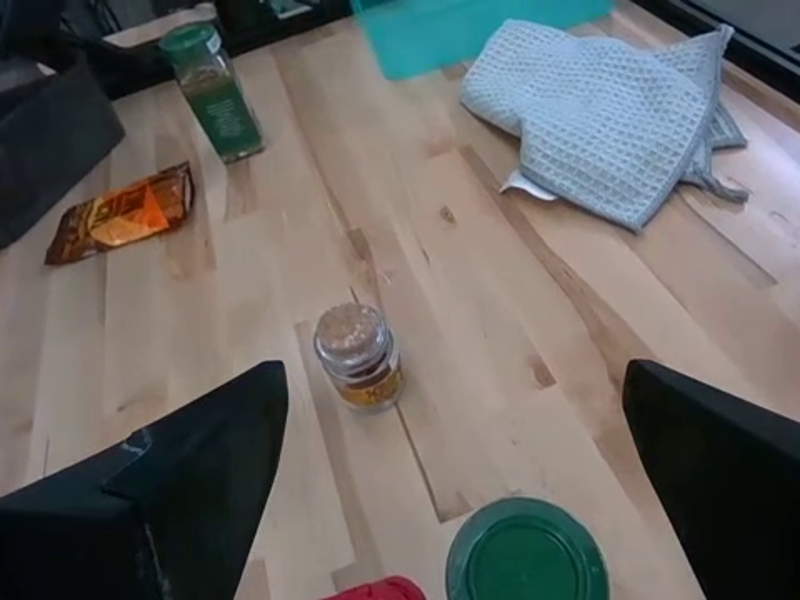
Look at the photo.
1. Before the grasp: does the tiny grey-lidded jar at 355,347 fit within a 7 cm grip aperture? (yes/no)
Yes.
